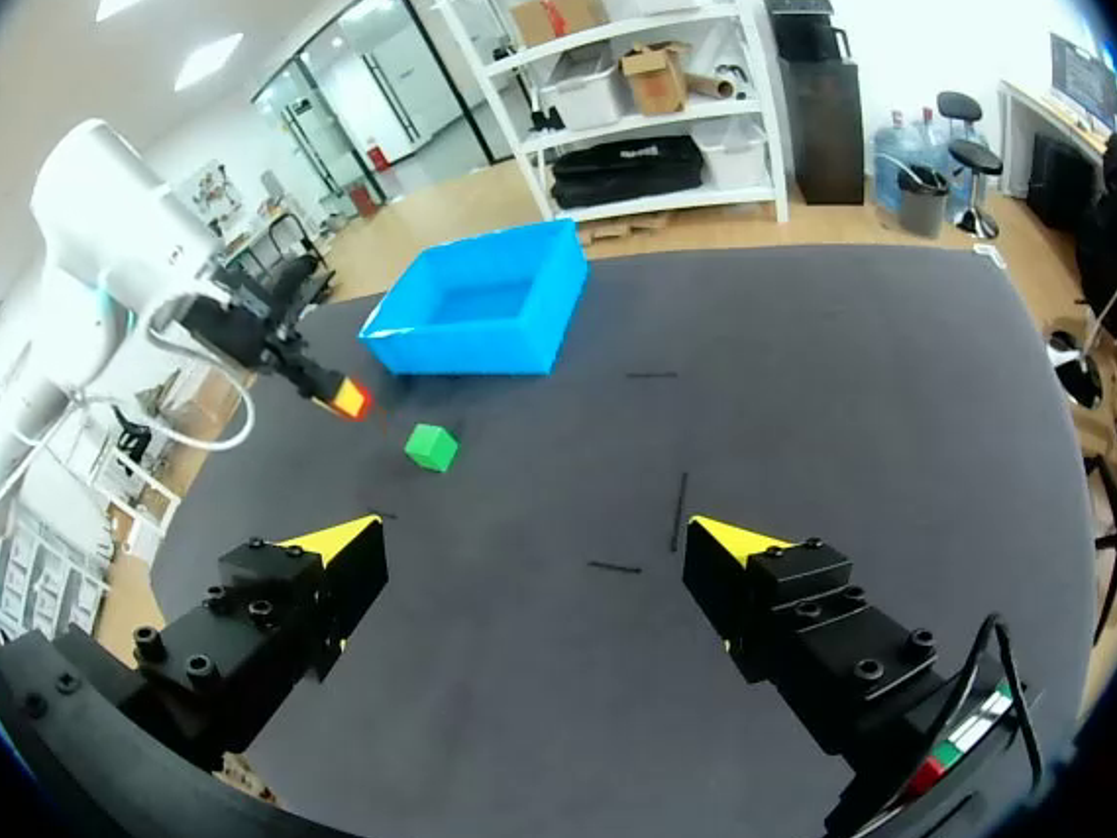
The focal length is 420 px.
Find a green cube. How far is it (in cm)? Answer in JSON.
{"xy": [430, 448], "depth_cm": 34.7}
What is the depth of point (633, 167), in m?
1.657
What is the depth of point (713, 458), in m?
0.275
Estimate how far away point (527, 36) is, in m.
1.229
